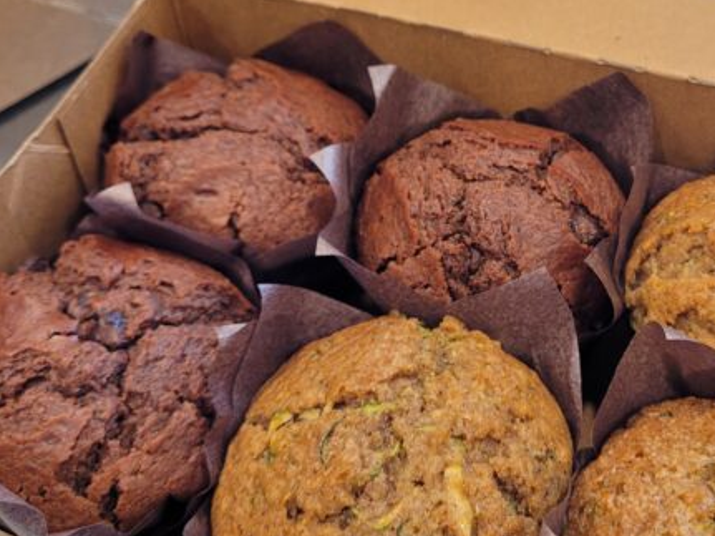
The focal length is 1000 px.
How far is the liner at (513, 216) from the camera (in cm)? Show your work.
Endpoints: (319, 158), (653, 158)
Actual size ≈ 11.0 cm
Size in pixels = 653 − 319 = 334 px
Depth = focal length × actual size / size in pixels = 1000 × 11.0 / 334 = 32.9 cm
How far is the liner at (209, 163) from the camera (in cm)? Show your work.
Endpoints: (108, 124), (335, 196)
Actual size ≈ 8.2 cm
Size in pixels = √((335 − 108)² + (196 − 124)²) = 238 px
Depth = focal length × actual size / size in pixels = 1000 × 8.2 / 238 = 34.5 cm
